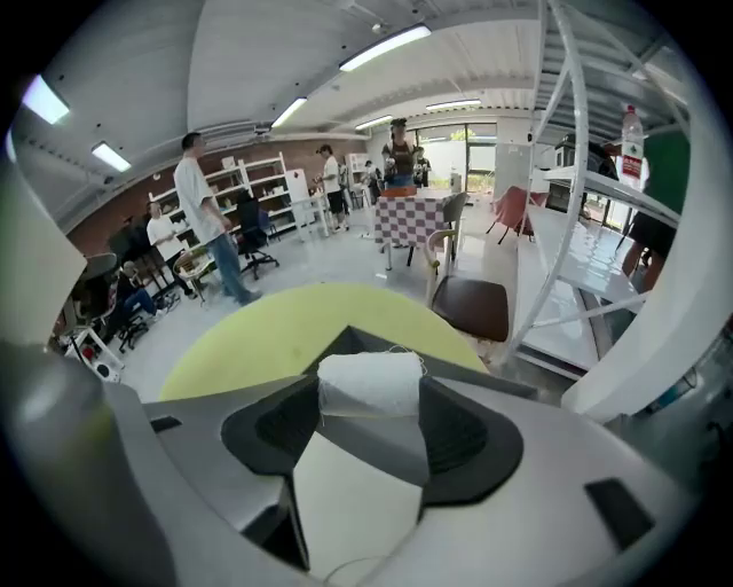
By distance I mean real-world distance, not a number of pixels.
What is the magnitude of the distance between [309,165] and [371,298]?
5918mm

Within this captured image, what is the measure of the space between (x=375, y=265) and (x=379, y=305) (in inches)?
70.35

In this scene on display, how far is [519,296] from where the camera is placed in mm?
1120

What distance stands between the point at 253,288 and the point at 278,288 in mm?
449

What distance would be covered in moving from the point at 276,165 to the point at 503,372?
5.959 meters

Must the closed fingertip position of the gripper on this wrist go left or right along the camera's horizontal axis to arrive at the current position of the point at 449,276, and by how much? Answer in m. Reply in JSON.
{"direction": "right", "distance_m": 0.475}

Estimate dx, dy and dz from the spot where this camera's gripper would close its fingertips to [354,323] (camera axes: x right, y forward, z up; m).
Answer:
(-0.019, 0.215, -0.006)

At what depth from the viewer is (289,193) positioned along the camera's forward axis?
4015 mm

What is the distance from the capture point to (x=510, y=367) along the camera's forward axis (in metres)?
0.823

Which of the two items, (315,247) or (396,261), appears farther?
(315,247)

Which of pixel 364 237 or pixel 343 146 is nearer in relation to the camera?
pixel 364 237

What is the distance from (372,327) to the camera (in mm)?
311

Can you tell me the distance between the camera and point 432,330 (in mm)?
283

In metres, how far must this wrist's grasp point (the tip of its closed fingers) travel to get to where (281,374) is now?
0.211

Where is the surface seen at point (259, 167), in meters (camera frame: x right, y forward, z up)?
(-2.873, 3.529, 3.294)

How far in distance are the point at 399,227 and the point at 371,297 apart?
4.427ft

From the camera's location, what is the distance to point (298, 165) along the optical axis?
13.825ft

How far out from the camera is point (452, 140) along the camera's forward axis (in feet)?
12.318

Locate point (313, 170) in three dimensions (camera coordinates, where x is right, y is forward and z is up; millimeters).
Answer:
(-1705, 4574, 3797)

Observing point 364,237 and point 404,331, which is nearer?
point 404,331

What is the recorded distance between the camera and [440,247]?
4.442 feet

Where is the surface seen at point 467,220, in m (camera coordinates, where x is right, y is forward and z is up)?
(2.189, 3.335, 1.583)

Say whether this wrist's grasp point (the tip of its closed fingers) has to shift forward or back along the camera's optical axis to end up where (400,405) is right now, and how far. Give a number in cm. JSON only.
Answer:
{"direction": "back", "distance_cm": 2.1}

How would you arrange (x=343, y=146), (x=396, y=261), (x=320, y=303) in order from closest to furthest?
(x=320, y=303)
(x=396, y=261)
(x=343, y=146)

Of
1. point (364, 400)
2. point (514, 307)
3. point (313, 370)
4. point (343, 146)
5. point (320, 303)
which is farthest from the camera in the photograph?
point (343, 146)

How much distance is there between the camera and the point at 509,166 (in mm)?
3209

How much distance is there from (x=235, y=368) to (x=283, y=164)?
5.128 metres
